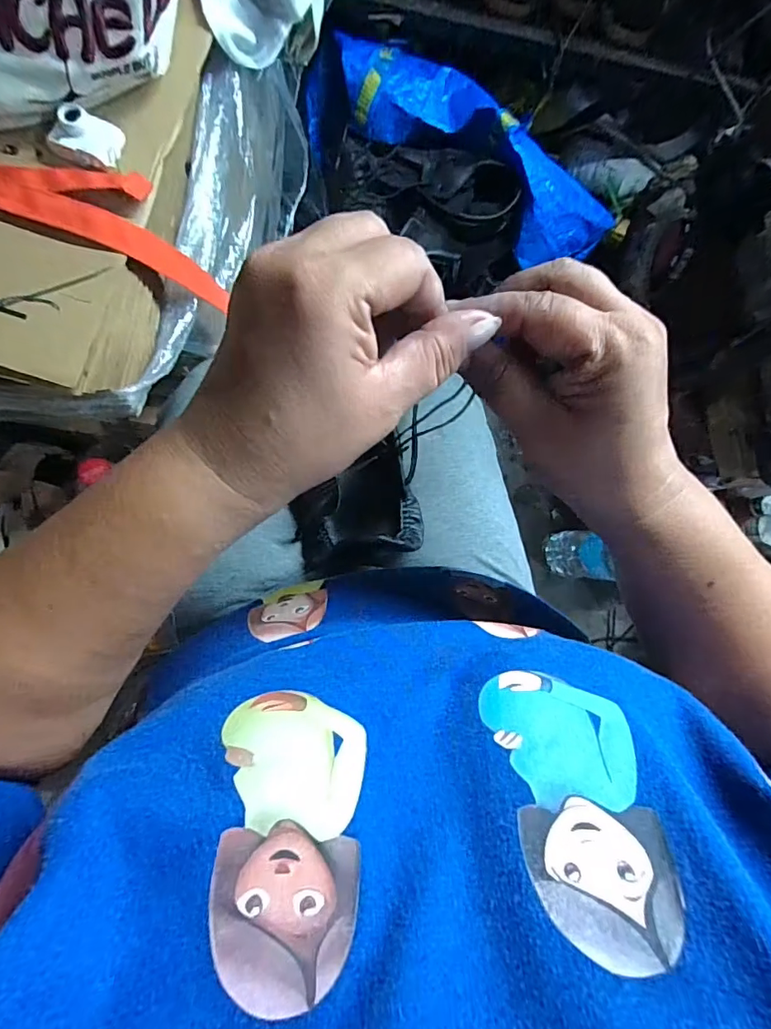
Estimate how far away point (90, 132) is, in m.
0.334
